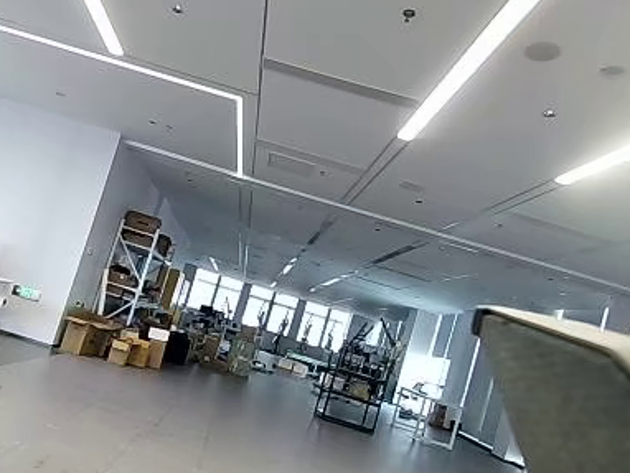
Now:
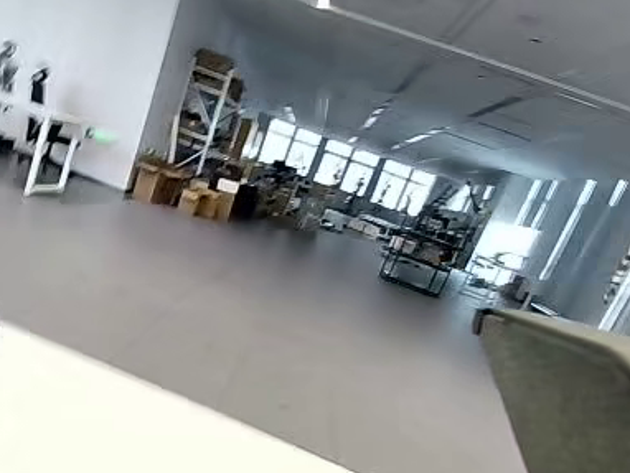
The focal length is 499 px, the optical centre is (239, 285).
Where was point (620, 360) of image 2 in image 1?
on the gripper
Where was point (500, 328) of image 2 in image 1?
on the gripper
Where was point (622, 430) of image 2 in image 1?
on the gripper
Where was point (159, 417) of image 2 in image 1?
out of view
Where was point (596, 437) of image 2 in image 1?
on the gripper
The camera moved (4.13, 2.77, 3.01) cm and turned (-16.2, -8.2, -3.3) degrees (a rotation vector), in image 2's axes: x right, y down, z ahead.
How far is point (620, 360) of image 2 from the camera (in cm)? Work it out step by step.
Match in image 1: it moves with the camera, so can't triangulate
Estimated depth ≈ 6.0 cm
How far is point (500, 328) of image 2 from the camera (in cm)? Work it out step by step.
Match in image 1: it moves with the camera, so can't triangulate
Estimated depth ≈ 8.9 cm
